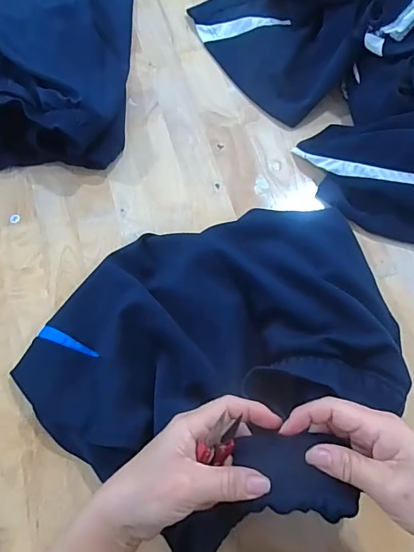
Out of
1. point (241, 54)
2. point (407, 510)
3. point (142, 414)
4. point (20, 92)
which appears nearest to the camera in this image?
point (407, 510)

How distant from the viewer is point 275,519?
16.22 inches

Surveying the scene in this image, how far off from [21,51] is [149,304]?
0.436 metres

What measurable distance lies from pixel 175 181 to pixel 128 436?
0.307m

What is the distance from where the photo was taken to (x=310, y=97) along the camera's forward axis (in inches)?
22.14

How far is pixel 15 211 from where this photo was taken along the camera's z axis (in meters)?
0.517

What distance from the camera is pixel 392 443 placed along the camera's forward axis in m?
0.284

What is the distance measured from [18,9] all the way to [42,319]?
19.78 inches

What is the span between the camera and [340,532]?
40.2 centimetres

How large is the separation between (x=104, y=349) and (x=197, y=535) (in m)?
0.183

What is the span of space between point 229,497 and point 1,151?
478mm

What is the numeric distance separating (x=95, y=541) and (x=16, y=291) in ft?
0.939

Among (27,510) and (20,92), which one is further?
(20,92)

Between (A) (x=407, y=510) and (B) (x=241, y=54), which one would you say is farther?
(B) (x=241, y=54)

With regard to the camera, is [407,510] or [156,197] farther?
[156,197]

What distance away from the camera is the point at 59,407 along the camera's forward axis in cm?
40.9

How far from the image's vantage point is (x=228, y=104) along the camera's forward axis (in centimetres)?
57.6

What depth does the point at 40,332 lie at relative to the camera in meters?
0.446

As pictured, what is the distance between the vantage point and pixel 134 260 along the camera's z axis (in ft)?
1.515

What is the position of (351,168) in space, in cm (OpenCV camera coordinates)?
(17.1, -12.9, 49.5)

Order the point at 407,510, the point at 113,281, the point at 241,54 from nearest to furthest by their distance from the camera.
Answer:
1. the point at 407,510
2. the point at 113,281
3. the point at 241,54

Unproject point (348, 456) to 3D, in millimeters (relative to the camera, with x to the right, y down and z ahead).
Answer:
(96, 122, 295)

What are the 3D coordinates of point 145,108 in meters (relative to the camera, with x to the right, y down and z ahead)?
(-0.087, -0.238, 0.574)
